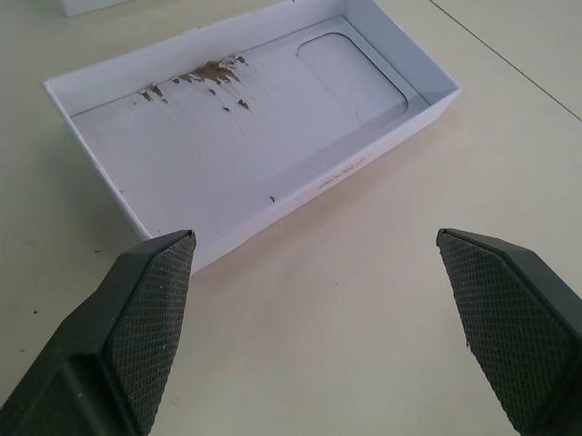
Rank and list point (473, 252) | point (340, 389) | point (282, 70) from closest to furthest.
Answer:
point (473, 252)
point (340, 389)
point (282, 70)

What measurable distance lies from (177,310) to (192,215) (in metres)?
0.102

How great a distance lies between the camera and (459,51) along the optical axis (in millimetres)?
298

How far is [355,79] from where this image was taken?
0.260 meters

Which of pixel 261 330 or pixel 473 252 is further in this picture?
pixel 261 330

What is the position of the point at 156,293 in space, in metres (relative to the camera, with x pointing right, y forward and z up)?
(-0.027, 0.073, -0.016)

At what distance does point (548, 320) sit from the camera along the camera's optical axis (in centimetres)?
6.1

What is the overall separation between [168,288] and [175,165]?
13.0 centimetres

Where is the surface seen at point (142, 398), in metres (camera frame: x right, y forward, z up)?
(-0.027, 0.066, -0.033)

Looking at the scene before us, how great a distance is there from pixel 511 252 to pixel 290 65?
0.700 feet

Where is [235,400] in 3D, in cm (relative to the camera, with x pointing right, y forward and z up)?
(-2.1, 14.7, -7.6)

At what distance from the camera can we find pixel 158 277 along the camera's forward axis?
2.95 inches

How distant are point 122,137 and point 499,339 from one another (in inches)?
7.60

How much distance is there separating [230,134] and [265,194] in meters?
0.047

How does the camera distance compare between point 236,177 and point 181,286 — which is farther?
point 236,177

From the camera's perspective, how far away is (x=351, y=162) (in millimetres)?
196

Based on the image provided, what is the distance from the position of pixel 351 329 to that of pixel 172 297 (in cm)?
11.5

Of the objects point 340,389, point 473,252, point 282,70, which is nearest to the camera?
point 473,252

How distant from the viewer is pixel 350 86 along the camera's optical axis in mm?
255

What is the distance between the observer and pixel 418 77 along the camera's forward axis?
255 mm

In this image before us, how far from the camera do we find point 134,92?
207 millimetres

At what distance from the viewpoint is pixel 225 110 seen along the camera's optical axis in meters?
0.219

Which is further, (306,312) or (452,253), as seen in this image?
(306,312)
